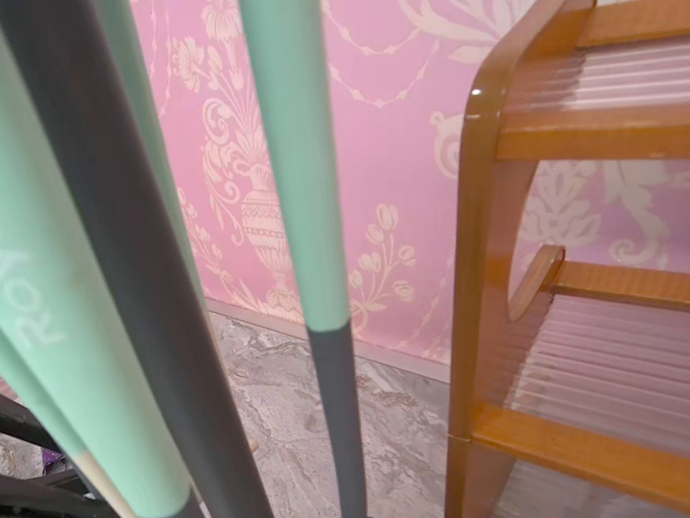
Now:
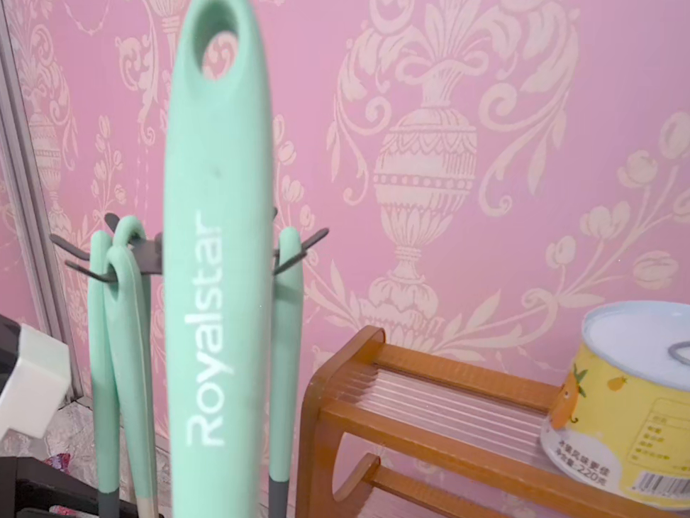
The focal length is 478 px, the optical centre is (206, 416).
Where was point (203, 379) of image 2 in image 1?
moved
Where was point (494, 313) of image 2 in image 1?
out of view
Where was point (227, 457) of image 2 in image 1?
moved
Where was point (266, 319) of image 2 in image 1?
moved
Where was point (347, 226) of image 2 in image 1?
out of view
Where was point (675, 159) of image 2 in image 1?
out of view
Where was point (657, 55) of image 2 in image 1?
out of view
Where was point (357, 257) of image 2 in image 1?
out of view
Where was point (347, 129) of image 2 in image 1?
out of view
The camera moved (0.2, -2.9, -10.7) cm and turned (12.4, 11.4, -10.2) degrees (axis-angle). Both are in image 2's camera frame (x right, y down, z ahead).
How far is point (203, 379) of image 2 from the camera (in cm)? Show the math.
Same point in image 1: it moved, so can't triangulate
Depth ≈ 6.3 cm
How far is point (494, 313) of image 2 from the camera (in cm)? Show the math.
Same point in image 1: out of view, so can't triangulate
Depth ≈ 39.4 cm
